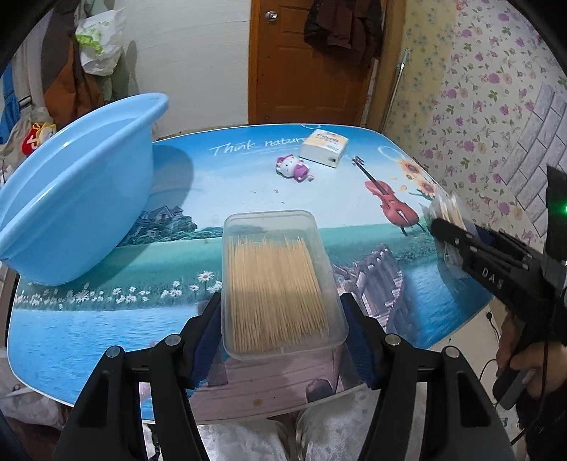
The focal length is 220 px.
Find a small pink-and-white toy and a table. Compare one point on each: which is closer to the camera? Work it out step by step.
Small pink-and-white toy: at (294, 168), depth ≈ 21.3 cm
Table: at (106, 319), depth ≈ 11.2 cm
Comparison: 11.2 < 21.3
Closer: table
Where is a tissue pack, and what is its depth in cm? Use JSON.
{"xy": [324, 146], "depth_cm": 23.4}
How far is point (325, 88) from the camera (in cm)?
126.1
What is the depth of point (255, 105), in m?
1.279
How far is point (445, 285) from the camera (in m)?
0.148
